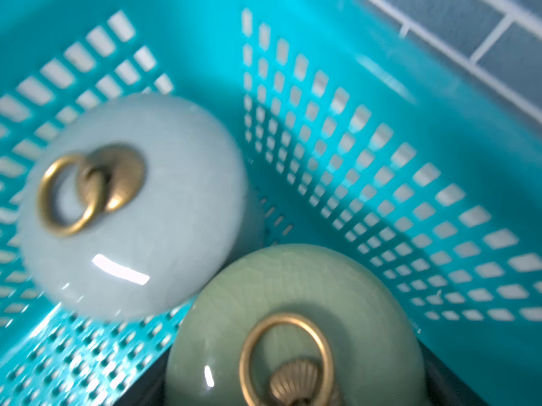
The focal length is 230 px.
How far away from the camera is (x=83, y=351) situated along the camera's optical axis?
0.513 ft

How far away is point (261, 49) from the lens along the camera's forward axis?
10.5cm

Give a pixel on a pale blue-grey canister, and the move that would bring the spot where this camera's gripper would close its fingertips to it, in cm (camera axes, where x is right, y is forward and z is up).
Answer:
(128, 210), offset (-5.2, -1.8, 5.0)

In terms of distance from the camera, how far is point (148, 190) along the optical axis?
0.253 feet

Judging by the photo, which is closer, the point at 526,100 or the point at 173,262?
the point at 173,262

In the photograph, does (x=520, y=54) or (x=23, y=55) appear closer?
(x=23, y=55)

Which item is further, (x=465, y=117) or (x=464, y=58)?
(x=464, y=58)

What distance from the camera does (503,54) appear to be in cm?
16.2

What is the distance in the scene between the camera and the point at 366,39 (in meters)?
0.077

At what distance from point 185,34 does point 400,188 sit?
123 millimetres

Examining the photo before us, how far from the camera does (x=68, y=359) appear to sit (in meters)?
0.156

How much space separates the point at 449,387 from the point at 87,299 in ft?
0.353

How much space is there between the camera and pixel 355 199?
122 mm

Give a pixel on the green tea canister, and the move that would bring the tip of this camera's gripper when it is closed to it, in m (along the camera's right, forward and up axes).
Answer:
(294,299), offset (0.000, -0.029, 0.027)

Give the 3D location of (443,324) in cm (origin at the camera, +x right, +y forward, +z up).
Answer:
(10.2, 12.7, -6.7)

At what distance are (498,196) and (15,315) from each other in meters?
0.261

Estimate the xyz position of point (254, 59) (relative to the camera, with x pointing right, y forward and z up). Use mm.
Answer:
(-7, 111, 63)

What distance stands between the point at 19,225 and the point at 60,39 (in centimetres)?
6.9

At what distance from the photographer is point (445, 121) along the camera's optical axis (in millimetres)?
72
